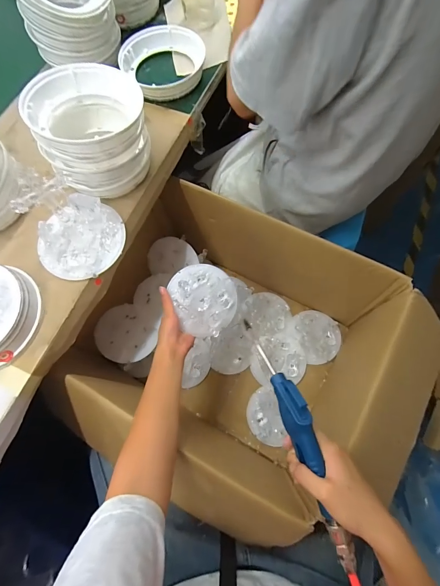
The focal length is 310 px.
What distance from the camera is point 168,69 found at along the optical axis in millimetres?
590

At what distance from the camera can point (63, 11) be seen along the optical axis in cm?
49.4

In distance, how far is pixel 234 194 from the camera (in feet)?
2.289

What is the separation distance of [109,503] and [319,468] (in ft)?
0.706

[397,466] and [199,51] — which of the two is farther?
[199,51]

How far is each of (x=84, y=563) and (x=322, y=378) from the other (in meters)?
0.605

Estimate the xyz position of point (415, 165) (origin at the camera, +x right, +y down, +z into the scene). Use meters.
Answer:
(0.724, -0.471, 1.141)

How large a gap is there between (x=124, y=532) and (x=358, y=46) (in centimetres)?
58.0

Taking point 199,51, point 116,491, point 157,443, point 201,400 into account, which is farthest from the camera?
point 201,400

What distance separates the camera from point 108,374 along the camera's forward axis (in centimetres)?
65.7

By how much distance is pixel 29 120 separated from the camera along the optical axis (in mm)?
406

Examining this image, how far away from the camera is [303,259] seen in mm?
606

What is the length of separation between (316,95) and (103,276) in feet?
1.302

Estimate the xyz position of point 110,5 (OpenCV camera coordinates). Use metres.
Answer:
(-0.193, -0.507, 0.543)

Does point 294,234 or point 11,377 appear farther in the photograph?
point 294,234

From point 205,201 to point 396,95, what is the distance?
0.338 meters

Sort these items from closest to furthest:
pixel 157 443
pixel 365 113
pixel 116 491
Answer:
pixel 116 491, pixel 157 443, pixel 365 113

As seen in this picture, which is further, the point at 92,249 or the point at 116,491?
the point at 92,249

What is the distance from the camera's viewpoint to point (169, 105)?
0.571 metres

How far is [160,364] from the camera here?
0.482 metres

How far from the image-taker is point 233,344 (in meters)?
0.756

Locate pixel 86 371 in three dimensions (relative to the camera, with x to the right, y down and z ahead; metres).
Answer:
(-0.276, 0.162, 0.637)

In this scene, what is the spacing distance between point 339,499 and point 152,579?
18.3cm
